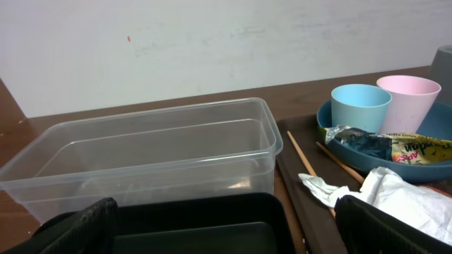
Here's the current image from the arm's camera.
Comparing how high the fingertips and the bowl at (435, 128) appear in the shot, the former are lower.
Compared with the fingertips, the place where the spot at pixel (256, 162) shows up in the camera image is higher.
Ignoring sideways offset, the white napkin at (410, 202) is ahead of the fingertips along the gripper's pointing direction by 11.0 cm.
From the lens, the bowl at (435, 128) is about 33.9 cm away.
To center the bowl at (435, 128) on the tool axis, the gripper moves 31.1 cm to the right and 7.8 cm down.
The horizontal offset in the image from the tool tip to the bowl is 31.1 cm to the right.
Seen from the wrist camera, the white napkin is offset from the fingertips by 19.3 cm to the right.
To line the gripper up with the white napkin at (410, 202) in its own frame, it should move 19.3 cm to the right and 10.3 cm down.
